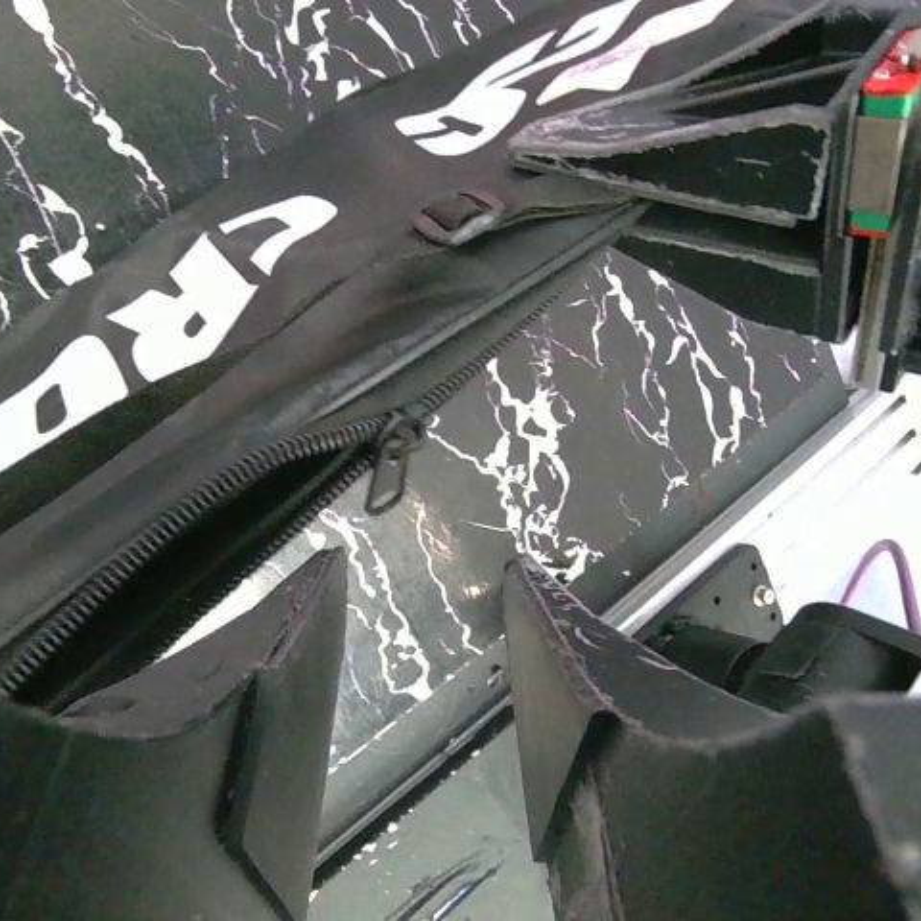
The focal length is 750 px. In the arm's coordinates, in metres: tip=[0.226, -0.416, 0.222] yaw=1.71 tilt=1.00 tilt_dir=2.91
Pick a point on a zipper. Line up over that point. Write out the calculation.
Zipper: at (394, 436)
Going straight down, the gripper lands at: (194, 523)
Error right in the image ~ -0.006 m (measured parallel to the ground, though from here the point appears right of the landing spot)
Error up in the image ~ 0.026 m
Image right, in the arm's axes = (cos(yaw), sin(yaw)) = (cos(1.71), sin(1.71)) = (-0.139, 0.990)
Image up, in the arm's axes = (-sin(yaw), cos(yaw)) = (-0.990, -0.139)
Move = error right * image right + error up * image up = -0.006 * (-0.139, 0.990) + 0.026 * (-0.990, -0.139) = (-0.025, -0.010) m
New position = tip + move = (0.226, -0.416) + (-0.025, -0.010) = (0.201, -0.426) m
Length of the move = sqrt((-0.025)**2 + (-0.010)**2) = 0.027 m
Lined up already (within 0.02 m)? 0.027 >= 0.02, so no
